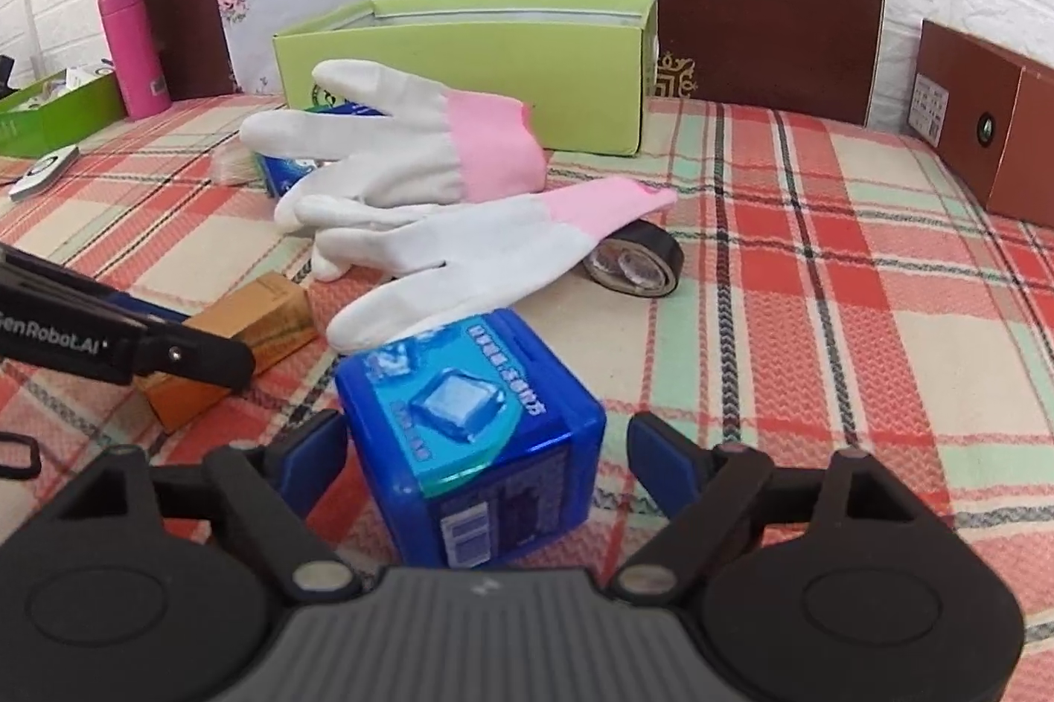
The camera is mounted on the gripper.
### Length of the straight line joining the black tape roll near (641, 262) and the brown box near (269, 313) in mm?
approximately 159mm

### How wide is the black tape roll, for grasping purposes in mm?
approximately 38mm

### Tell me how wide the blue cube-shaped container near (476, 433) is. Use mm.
approximately 53mm

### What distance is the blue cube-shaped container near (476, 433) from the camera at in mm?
approximately 111mm

